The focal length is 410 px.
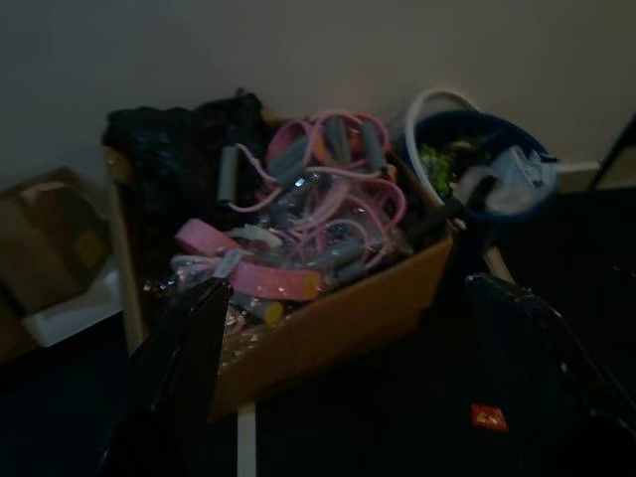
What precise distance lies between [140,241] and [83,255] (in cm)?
22.9

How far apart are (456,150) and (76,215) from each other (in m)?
0.814

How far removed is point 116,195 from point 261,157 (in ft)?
0.871

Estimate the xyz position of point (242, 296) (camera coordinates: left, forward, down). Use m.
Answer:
(0.109, 0.561, 0.080)

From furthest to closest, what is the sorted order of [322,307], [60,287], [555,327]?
[60,287] > [322,307] > [555,327]

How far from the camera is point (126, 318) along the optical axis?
620 millimetres

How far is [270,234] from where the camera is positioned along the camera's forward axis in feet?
2.195

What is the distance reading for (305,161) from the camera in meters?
0.672

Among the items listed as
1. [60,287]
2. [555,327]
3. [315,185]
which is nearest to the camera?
[555,327]

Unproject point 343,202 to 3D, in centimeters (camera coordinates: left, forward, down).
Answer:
(-3.5, 69.0, -6.0)

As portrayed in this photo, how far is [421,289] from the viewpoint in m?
0.750

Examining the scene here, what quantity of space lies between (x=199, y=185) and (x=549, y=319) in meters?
0.678

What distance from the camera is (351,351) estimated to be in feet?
2.677

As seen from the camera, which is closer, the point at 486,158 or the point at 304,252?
the point at 304,252

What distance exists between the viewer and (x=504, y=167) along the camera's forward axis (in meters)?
0.861

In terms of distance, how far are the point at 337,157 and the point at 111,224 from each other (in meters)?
0.415

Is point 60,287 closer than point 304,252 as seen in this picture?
No

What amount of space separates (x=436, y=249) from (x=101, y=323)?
777 mm

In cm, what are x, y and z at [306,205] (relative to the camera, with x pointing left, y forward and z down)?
(2.8, 71.0, -5.7)

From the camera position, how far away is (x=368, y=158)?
0.743m

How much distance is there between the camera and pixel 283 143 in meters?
0.759

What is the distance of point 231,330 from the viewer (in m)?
0.561

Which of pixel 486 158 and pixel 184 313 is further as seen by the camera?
pixel 486 158
